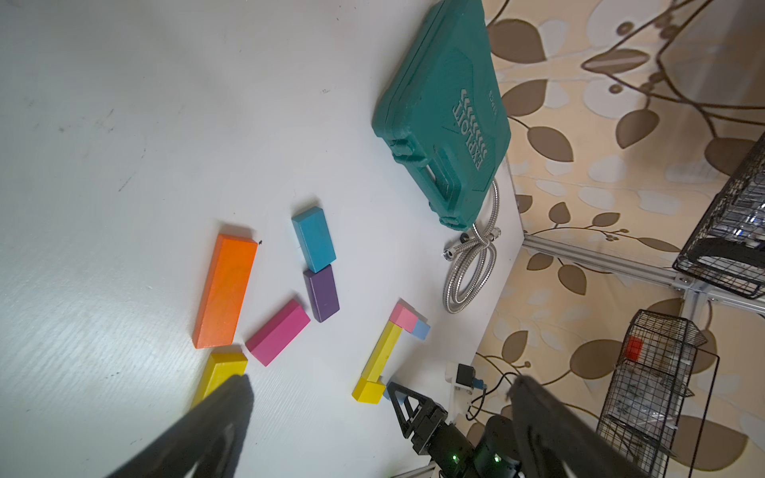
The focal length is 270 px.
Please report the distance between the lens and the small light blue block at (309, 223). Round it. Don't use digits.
twenty-seven centimetres
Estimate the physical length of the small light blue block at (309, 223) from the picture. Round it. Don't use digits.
six centimetres
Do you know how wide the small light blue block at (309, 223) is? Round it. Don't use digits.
three centimetres
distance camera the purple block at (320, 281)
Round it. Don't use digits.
thirty centimetres
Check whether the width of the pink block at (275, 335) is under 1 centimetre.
no
